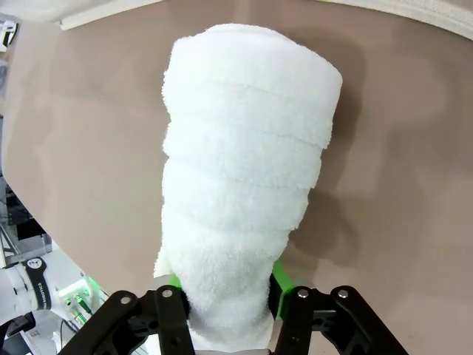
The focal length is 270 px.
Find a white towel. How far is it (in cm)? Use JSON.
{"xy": [250, 96], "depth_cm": 9.0}
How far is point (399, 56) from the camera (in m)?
0.12
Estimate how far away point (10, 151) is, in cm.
43.4
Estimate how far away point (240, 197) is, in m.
0.10
